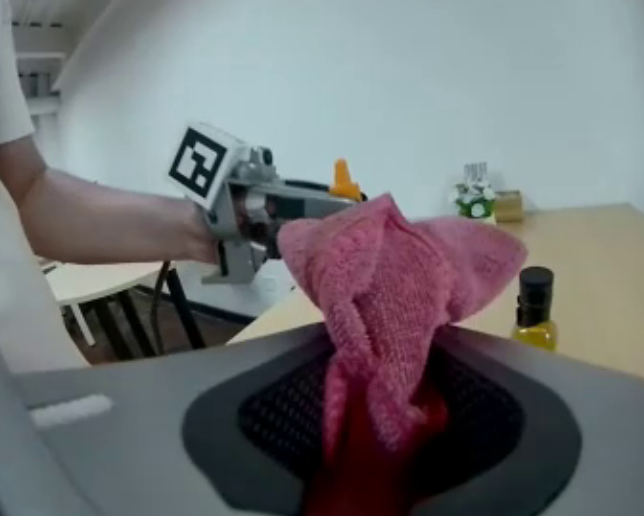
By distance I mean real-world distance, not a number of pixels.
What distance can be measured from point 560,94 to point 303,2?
112.9cm

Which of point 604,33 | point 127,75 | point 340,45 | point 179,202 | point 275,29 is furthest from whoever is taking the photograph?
point 127,75

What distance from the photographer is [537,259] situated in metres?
0.589

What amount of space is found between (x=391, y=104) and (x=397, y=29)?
0.296 m

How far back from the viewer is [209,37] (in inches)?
51.18

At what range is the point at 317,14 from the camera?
37.65 inches

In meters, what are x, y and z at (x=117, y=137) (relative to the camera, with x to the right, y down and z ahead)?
(-1.824, -0.922, 2.212)

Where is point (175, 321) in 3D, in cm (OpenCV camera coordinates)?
(-124.7, 56.8, 250.5)

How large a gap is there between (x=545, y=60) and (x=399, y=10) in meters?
0.577

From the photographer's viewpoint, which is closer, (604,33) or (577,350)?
(577,350)

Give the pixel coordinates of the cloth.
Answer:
(382,321)

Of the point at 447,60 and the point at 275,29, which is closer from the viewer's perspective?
the point at 447,60

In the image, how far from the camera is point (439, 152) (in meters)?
0.958

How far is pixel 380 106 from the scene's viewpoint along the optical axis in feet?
3.277

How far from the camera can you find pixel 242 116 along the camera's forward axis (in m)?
1.379

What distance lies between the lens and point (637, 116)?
526 mm

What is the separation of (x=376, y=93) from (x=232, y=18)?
93.0cm

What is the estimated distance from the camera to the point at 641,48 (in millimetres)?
414
